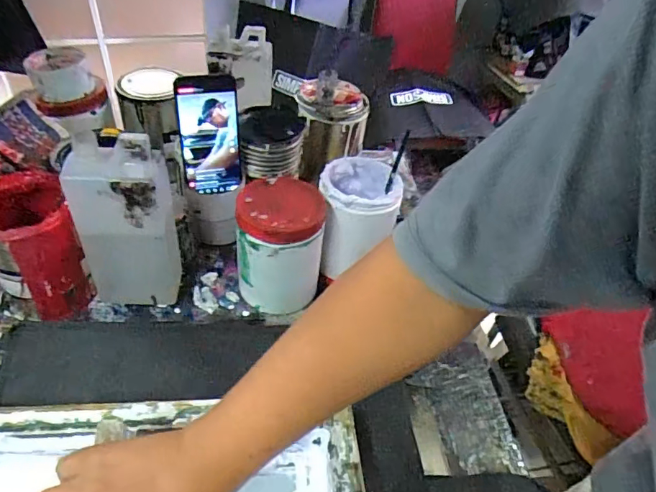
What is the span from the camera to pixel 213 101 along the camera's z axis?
57.5cm

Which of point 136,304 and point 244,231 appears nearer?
point 244,231

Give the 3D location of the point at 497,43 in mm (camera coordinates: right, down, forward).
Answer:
(669, -805, 1930)

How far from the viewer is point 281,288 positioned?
55.6cm

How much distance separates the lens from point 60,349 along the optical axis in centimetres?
51.7

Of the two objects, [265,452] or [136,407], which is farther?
[136,407]

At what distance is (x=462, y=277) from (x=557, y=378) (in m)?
0.57

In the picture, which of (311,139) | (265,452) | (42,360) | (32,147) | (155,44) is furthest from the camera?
(155,44)

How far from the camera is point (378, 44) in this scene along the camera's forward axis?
6.573 ft

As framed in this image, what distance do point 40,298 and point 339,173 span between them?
38.3 cm

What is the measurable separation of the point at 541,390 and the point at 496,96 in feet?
5.40

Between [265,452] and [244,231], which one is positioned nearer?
[265,452]

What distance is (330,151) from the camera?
0.80 m

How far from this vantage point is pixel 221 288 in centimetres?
61.2

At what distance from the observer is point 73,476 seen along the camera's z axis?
325 millimetres

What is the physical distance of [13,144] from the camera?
0.55m

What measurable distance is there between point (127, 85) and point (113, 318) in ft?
1.21

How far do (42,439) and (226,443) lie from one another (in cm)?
24.2

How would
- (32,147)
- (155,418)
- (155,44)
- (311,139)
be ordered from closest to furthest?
1. (155,418)
2. (32,147)
3. (311,139)
4. (155,44)

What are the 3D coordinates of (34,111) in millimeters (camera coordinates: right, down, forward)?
(-383, -176, 587)

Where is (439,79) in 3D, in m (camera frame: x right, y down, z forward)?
(0.478, -0.719, 2.077)

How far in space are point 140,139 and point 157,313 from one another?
228 millimetres

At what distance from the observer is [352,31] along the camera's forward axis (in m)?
2.02
